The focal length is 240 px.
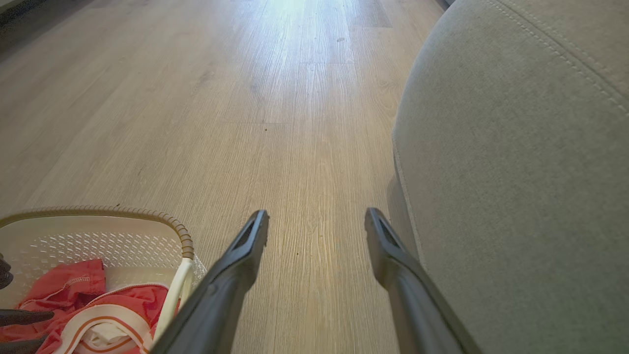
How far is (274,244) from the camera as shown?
433mm

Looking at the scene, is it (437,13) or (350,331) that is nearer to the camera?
(350,331)

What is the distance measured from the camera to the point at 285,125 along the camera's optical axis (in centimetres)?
62.9

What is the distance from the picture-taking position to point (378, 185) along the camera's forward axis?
1.666 ft

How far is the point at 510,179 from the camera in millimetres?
161

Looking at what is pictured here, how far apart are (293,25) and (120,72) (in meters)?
0.673

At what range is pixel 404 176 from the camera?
339 millimetres

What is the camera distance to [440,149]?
0.249 metres

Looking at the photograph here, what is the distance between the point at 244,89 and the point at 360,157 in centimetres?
41.9

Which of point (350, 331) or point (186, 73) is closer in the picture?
point (350, 331)

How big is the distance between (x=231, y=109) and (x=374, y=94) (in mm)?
411

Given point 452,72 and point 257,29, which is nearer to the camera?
point 452,72

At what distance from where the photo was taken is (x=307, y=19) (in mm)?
1057

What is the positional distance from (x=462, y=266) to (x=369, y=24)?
1092mm

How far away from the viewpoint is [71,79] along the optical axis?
2.603ft

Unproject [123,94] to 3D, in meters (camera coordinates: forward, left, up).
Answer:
(0.725, 0.579, 0.253)

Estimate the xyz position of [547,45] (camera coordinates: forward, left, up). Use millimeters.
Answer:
(157, -158, 89)
